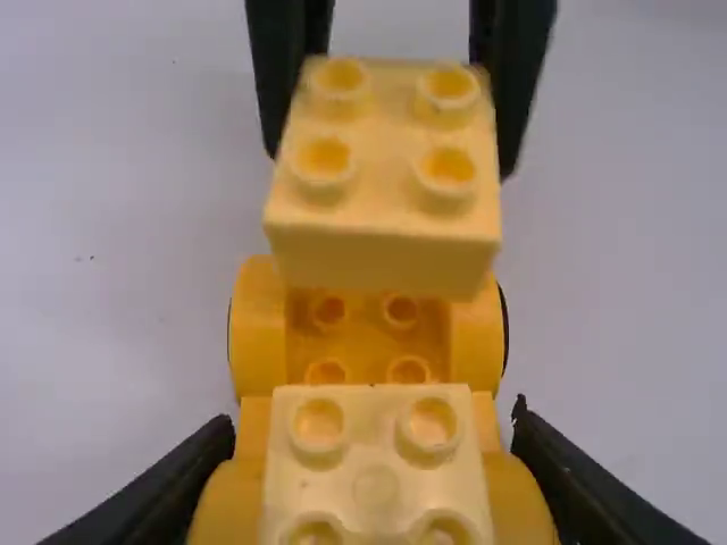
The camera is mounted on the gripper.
Prompt: Is the raised brick seen at 384,252 positioned less than 5 inches from the arm's fingertips?
Response: Yes

